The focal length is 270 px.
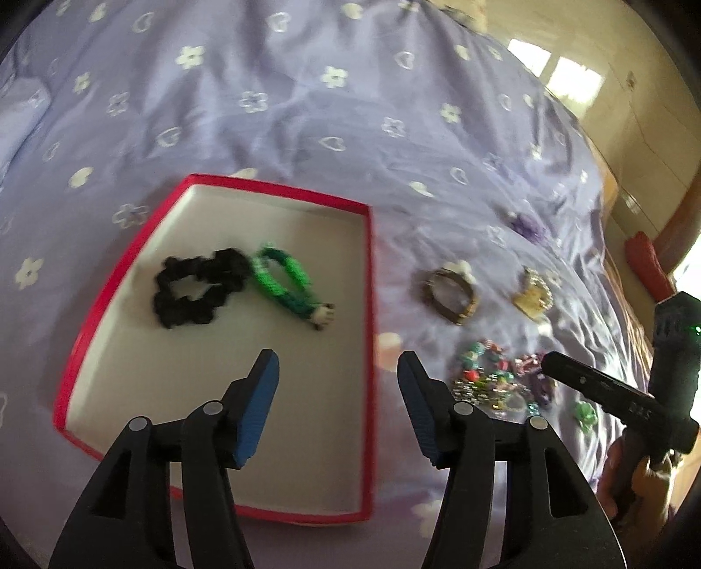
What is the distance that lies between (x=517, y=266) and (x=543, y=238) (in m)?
0.149

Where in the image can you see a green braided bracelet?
(285, 287)

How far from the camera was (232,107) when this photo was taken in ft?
1.044

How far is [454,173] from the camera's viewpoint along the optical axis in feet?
1.427

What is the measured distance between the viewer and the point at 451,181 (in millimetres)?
418

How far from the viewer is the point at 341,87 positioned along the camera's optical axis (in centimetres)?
36.3

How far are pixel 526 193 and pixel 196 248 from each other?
27.14 inches

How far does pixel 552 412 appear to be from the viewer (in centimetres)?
19.8

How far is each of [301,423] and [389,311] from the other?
0.124 m

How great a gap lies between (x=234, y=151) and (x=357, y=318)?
0.909 ft

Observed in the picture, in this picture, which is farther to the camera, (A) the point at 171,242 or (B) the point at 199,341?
(A) the point at 171,242

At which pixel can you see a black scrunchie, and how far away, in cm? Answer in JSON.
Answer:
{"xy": [197, 293], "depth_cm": 19.6}

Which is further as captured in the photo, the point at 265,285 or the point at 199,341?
the point at 265,285

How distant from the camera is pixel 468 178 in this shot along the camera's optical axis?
44.1 cm

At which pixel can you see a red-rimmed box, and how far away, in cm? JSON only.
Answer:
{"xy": [369, 280], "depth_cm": 22.4}

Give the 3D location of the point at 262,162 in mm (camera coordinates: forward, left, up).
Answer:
(318, 99, 165)

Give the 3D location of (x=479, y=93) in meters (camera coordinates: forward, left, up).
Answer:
(0.387, -0.286, 0.397)

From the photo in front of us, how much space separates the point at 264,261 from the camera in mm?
232

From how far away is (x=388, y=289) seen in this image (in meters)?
0.255

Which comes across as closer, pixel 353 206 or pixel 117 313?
pixel 117 313
